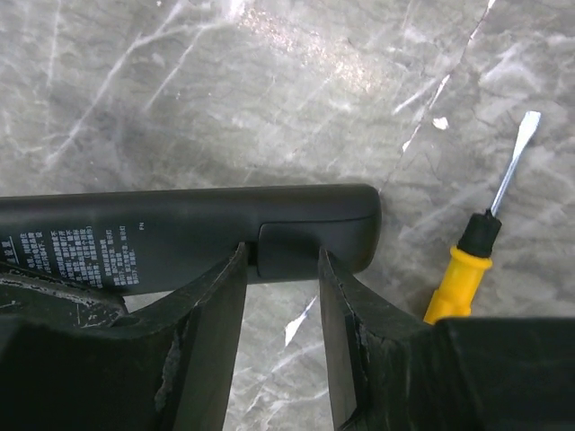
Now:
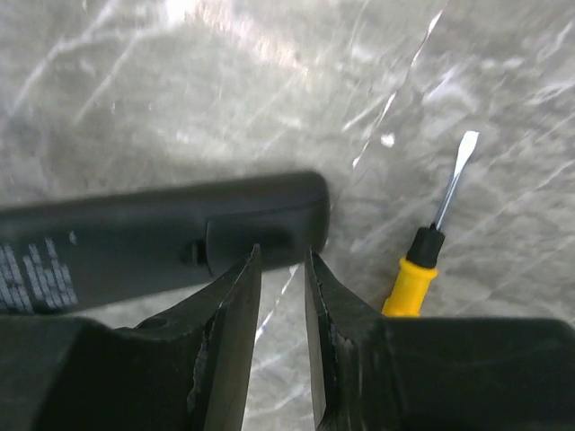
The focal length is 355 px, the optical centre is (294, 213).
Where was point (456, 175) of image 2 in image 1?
[515, 160]
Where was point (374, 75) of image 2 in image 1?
[427, 57]
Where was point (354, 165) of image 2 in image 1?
[404, 149]
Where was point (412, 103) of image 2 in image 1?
[468, 84]
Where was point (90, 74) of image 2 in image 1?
[160, 65]
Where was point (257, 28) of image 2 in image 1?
[312, 15]
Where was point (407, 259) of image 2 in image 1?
[458, 247]
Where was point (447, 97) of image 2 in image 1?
[508, 76]
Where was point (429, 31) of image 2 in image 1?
[488, 8]
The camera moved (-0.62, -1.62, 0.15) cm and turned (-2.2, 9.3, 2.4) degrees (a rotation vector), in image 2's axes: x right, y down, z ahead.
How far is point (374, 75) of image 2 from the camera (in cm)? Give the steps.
Same point in image 1: (427, 57)
Lens distortion: small
Corrected for the turn = (427, 57) rotated by (2.2, -9.3, -2.4) degrees = (360, 44)
Parallax in y = 44 − 75 = -31 px
Pixels from centre = 44 − 213 = -169 px
Depth = (focal length × move down − pixels from centre × move ahead) ÷ parallax = (355 × (-1.62) − (-169) × 0.15) ÷ (-31) = (-575.1 − (-25.35)) ÷ (-31) = -549.75 ÷ (-31) = 17.7 cm
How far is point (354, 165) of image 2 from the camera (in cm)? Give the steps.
Same point in image 1: (404, 149)
Lens distortion: small
Corrected for the turn = (404, 149) rotated by (2.2, -9.3, -2.4) degrees = (341, 134)
Parallax in y = 134 − 165 = -31 px
Pixels from centre = 134 − 213 = -79 px
Depth = (focal length × move down − pixels from centre × move ahead) ÷ parallax = (355 × (-1.62) − (-79) × 0.15) ÷ (-31) = (-575.1 − (-11.85)) ÷ (-31) = -563.25 ÷ (-31) = 18.2 cm
